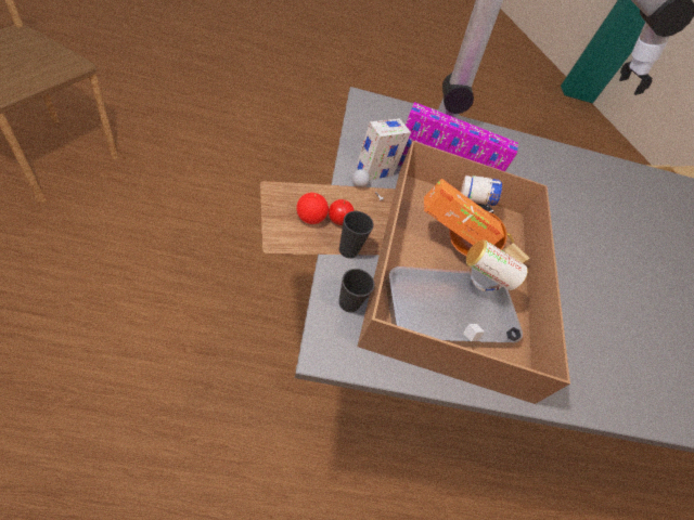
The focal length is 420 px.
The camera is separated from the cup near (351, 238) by 95.0 centimeters.
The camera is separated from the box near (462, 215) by 98.1 centimeters.
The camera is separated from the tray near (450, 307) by 99.1 centimeters.
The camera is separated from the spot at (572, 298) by 110.3 centimeters.
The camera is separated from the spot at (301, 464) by 138.6 centimeters.
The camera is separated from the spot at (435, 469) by 146.8 centimeters.
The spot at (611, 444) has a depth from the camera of 167.4 centimeters.
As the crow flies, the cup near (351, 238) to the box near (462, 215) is 26.8 centimeters.
